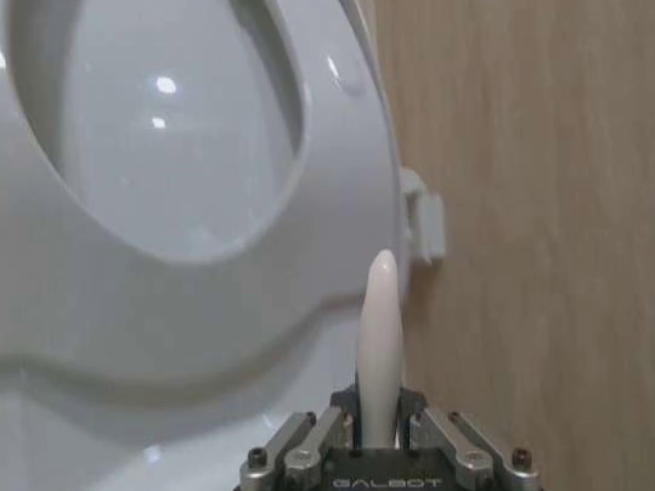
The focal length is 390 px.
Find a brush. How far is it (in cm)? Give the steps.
Pixel: (380, 342)
Opposite edges: (357, 348), (402, 348)
Apparent span = 402 − 357 = 45 px
Actual span ≈ 2.1 cm
Distance from the camera = focal length × actual span / apparent span = 390 × 2.1 / 45 = 18.2 cm
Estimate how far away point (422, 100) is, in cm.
78.6
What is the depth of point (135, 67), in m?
0.353
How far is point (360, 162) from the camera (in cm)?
37.1
